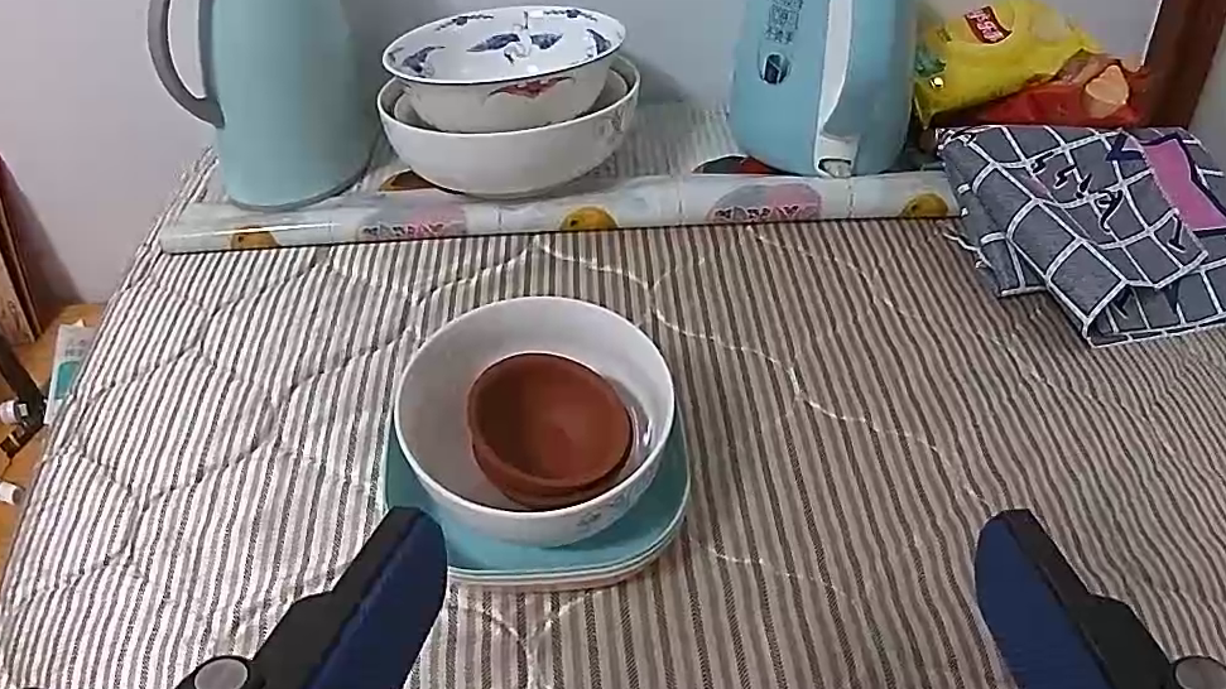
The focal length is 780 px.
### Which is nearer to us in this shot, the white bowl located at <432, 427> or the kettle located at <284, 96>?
the white bowl

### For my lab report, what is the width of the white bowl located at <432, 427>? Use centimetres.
around 12.3 cm

